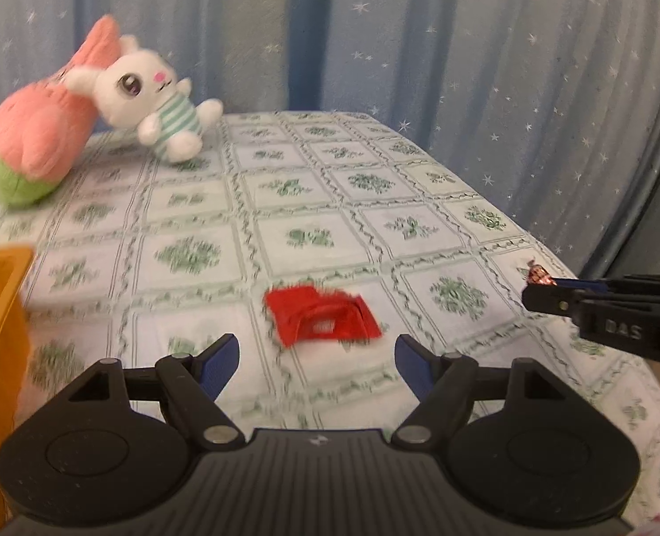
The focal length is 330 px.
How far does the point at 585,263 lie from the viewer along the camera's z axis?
35.51 inches

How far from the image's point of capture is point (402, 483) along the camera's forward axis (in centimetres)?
4.8

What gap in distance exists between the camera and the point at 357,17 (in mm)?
491

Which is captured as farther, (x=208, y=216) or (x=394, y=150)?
(x=394, y=150)

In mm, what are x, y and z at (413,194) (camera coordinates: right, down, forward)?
(93, -82, 355)

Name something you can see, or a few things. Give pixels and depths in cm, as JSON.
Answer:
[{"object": "white rabbit plush", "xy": [158, 112], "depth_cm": 30.1}, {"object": "bright red snack packet", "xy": [320, 317], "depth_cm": 20.0}]

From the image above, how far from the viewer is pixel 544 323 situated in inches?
9.28

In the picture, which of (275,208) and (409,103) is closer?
(275,208)

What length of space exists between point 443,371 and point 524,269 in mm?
245

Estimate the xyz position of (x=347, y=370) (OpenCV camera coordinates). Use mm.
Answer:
(11, 61, 190)

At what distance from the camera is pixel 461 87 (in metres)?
0.601

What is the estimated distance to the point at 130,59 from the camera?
10.38 inches

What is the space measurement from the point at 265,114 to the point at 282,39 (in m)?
0.139

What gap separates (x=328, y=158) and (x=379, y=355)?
0.279 metres

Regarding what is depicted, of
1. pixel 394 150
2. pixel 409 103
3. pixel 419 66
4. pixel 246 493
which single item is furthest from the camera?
pixel 409 103

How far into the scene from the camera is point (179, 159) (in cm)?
33.0

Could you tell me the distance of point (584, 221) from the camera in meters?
0.840

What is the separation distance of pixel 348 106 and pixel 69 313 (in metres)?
0.610
